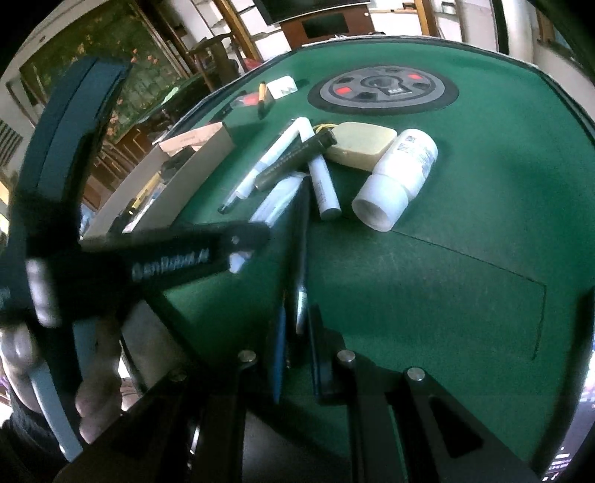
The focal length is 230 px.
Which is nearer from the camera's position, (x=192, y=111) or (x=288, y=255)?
(x=288, y=255)

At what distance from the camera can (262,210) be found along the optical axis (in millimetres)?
172

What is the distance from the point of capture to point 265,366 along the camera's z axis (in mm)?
75

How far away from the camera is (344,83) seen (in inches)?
11.19

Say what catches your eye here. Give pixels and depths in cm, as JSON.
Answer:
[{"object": "thin dark pen", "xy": [303, 260], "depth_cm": 14.0}]

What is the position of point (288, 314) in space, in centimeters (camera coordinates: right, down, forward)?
(-0.4, 3.4, 12.0)

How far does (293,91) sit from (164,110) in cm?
158.4

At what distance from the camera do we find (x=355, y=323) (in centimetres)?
11.8

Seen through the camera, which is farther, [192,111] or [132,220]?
[192,111]

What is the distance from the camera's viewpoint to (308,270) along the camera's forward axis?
14.5cm

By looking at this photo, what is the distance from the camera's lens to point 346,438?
0.283ft

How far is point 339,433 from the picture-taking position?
0.089m

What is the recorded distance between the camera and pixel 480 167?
13.4 cm

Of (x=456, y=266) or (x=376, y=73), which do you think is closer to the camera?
(x=456, y=266)

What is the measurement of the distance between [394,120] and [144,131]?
2.386 m

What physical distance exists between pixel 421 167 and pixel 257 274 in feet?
0.436

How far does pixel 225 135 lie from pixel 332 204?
0.185m

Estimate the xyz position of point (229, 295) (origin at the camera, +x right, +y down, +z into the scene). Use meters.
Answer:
(-0.047, 0.032, 0.157)
